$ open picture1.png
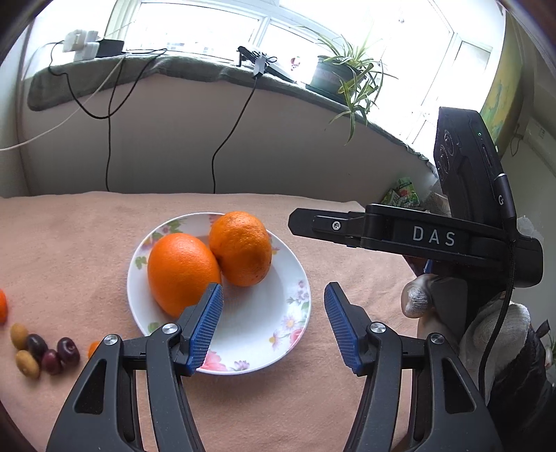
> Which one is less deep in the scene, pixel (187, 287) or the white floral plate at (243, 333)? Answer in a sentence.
In the depth comparison of pixel (187, 287) and the white floral plate at (243, 333), the closer one is pixel (187, 287).
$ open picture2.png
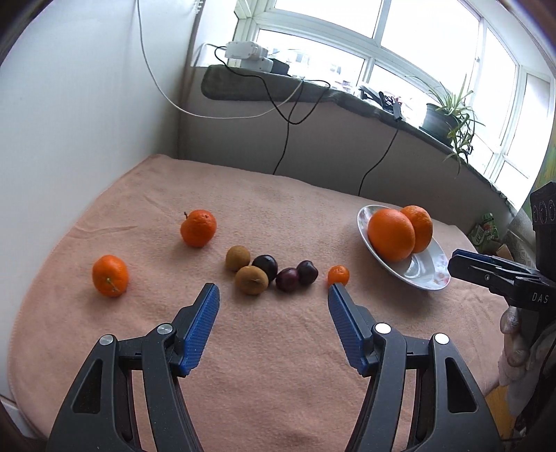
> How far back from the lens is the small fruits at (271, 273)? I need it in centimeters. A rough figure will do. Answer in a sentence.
The distance between the camera and the small fruits at (271, 273) comes out to 21 centimetres.
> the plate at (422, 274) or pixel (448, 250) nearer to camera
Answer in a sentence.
Of the plate at (422, 274) and pixel (448, 250), nearest the camera position is the plate at (422, 274).
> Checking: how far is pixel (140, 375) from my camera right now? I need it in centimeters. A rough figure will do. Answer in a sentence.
The distance from the camera to pixel (140, 375) is 11 centimetres.
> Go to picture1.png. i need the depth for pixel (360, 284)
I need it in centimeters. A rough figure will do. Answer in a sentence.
Pixel (360, 284) appears at a camera distance of 30 centimetres.
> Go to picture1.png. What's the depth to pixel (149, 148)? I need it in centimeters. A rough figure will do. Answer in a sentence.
The distance from the camera to pixel (149, 148) is 34 centimetres.
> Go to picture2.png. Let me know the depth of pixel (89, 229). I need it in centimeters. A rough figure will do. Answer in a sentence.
The distance from the camera to pixel (89, 229) is 19 centimetres.
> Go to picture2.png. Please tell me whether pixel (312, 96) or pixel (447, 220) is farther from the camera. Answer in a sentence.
In terms of distance to the camera, between pixel (312, 96) and pixel (447, 220) the larger belongs to pixel (447, 220).
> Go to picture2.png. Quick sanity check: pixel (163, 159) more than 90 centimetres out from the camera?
No
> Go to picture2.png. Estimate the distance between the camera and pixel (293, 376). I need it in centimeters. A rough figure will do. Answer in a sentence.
The image puts pixel (293, 376) at a depth of 14 centimetres.
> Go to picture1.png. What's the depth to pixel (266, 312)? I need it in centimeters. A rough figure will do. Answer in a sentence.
Seen from the camera, pixel (266, 312) lies at a depth of 21 centimetres.
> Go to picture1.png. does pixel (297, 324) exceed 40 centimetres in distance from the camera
No
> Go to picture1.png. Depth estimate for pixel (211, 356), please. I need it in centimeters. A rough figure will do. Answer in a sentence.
The image puts pixel (211, 356) at a depth of 14 centimetres.
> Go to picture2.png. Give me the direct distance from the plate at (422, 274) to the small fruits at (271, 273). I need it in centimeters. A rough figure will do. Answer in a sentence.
distance from the plate at (422, 274) to the small fruits at (271, 273) is roughly 23 centimetres
